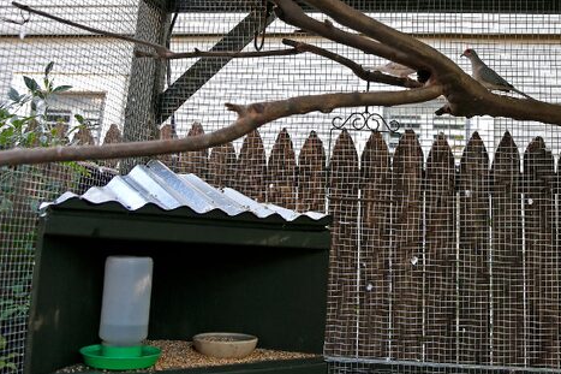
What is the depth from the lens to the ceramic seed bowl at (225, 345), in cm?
201.2
